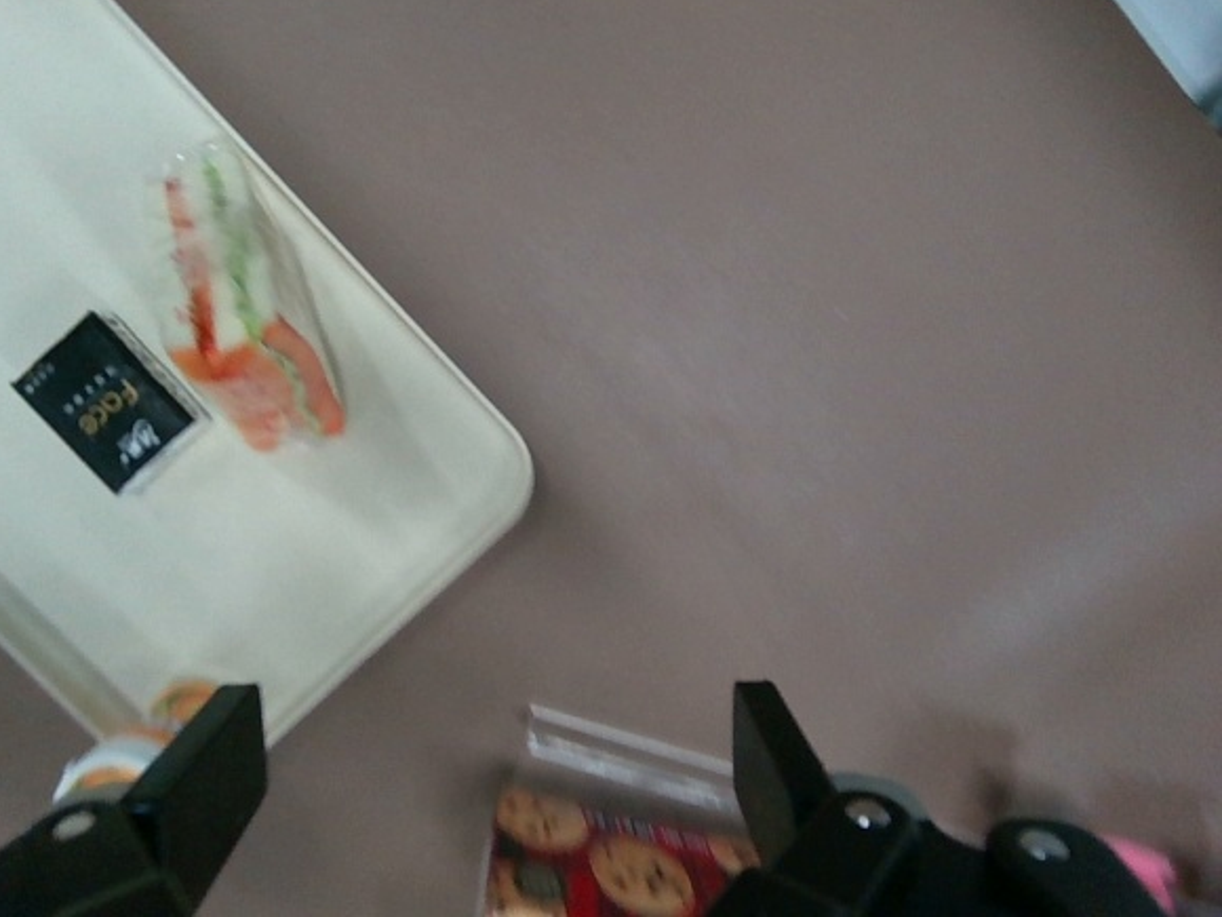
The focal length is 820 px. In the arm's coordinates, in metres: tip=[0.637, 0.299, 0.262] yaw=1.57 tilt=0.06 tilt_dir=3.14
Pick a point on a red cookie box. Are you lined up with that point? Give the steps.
Red cookie box: at (612, 854)
Spot straight below the gripper: (541, 480)
Gap right in the picture ≈ 0.030 m
Gap up in the picture ≈ -0.165 m
Picture right, in the arm's axes = (cos(yaw), sin(yaw)) = (cos(1.57), sin(1.57)) = (0.001, 1.000)
Picture up, in the arm's axes = (-sin(yaw), cos(yaw)) = (-1.000, 0.001)
Move = gap right * picture right + gap up * picture up = 0.030 * (0.001, 1.000) + (-0.165) * (-1.000, 0.001) = (0.165, 0.030) m
Goal = tip + move = (0.637, 0.299) + (0.165, 0.030) = (0.802, 0.329) m
Distance to move = sqrt(0.165^2 + 0.030^2) = 0.168 m
Lined up (within 0.02 m)? 0.168 >= 0.02, so no
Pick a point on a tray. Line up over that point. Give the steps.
Tray: at (1, 135)
Spot straight below the gripper: (541, 480)
Gap right in the picture ≈ -0.265 m
Gap up in the picture ≈ 0.179 m
Picture right, in the arm's axes = (cos(yaw), sin(yaw)) = (cos(1.57), sin(1.57)) = (0.001, 1.000)
Picture up, in the arm's axes = (-sin(yaw), cos(yaw)) = (-1.000, 0.001)
Move = gap right * picture right + gap up * picture up = -0.265 * (0.001, 1.000) + 0.179 * (-1.000, 0.001) = (-0.179, -0.265) m
Goal = tip + move = (0.637, 0.299) + (-0.179, -0.265) = (0.458, 0.034) m
Distance to move = sqrt((-0.179)^2 + (-0.265)^2) = 0.320 m
Lined up to begin with (within 0.02 m)? 0.320 >= 0.02, so no
